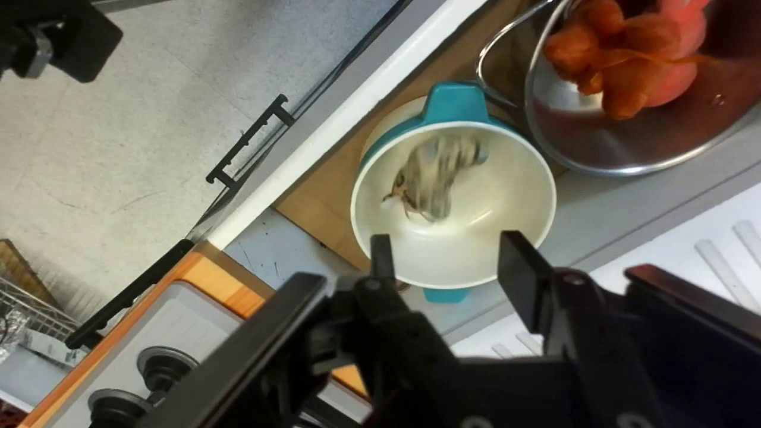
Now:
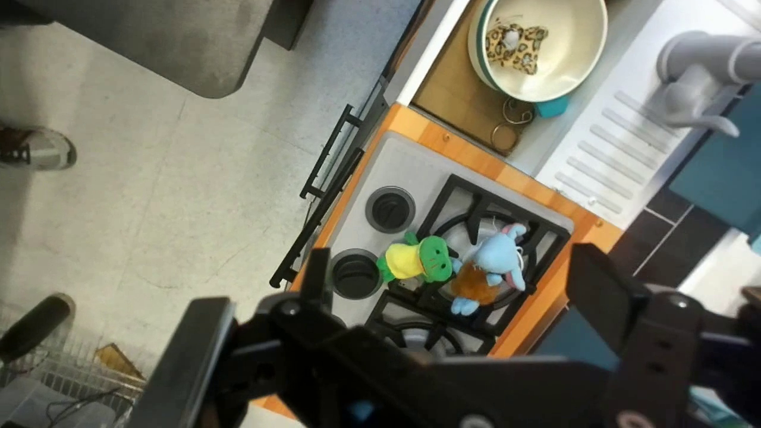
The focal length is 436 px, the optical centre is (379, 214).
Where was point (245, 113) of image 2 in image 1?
[178, 48]
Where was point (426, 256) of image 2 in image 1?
out of view
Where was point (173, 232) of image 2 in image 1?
[80, 153]
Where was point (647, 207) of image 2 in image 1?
out of view
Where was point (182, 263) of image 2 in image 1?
[88, 187]
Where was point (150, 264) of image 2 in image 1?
[52, 177]
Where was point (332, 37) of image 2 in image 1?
out of view
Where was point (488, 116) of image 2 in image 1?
hidden
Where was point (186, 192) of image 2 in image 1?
[99, 115]
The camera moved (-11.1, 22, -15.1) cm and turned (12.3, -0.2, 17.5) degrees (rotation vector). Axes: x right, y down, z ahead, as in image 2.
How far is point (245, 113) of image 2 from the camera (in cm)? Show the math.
In image 1: (178, 48)
Lens distortion: small
With the camera's turn undone = (178, 48) rotated by (-12.3, 0.2, -17.5) degrees = (163, 211)
Disparity in y = 211 - 113 = 98 px
Pixels from centre = 211 - 214 = -3 px
Depth = (focal length * move down - pixels from centre * move ahead) / disparity = (436 * 22 - (-3) * (-15.1)) / 98 = (9592 - 45.3) / 98 = 9546.7 / 98 = 97.4 cm
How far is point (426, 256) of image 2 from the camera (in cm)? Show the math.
In image 1: out of view, so can't triangulate
Depth ≈ 40.4 cm
